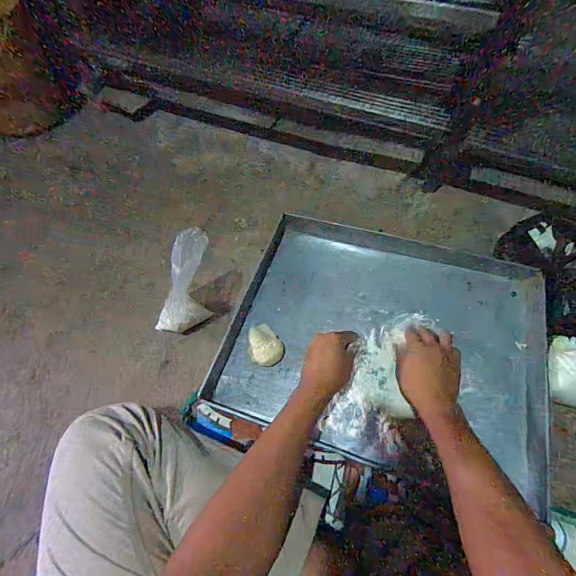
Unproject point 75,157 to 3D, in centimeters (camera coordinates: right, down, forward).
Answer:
(-31.8, -19.5, 49.7)

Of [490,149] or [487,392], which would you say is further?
[490,149]

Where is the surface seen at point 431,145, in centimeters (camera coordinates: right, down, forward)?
(31.5, -31.2, 73.2)

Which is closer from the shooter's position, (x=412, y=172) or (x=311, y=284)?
(x=311, y=284)

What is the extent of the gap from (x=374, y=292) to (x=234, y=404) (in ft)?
1.096

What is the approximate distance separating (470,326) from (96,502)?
0.620 meters

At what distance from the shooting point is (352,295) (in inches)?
25.85

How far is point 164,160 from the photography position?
644 millimetres

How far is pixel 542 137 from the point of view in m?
0.595

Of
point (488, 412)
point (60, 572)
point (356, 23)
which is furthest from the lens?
point (356, 23)

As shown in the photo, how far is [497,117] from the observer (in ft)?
2.094

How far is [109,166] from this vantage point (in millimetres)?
559

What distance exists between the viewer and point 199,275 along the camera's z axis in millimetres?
679

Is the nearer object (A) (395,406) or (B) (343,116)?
(A) (395,406)

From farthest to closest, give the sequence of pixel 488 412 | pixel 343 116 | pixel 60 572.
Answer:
1. pixel 343 116
2. pixel 488 412
3. pixel 60 572

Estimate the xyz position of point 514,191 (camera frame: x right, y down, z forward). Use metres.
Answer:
(0.451, -0.191, 0.661)

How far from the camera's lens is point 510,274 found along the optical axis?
0.633 metres

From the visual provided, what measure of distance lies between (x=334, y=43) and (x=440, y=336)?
1.990ft

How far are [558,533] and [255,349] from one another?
0.500 meters

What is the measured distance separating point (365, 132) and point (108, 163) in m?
0.542

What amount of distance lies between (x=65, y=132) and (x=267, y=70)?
42.0 cm

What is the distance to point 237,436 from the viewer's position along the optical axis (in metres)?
0.524

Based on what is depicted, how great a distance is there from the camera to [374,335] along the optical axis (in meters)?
0.611
